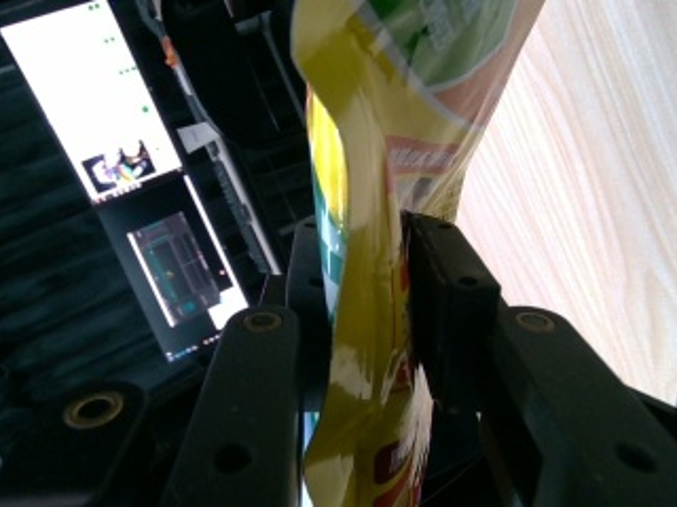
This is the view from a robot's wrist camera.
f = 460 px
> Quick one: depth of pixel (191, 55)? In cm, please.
123.6 centimetres
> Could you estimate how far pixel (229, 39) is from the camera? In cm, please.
128.0 centimetres
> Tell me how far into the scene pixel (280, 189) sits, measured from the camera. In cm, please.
208.7 centimetres
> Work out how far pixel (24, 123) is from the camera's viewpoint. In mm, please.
2135 millimetres
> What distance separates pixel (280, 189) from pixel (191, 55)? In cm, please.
89.4 centimetres
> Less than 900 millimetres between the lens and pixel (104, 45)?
no
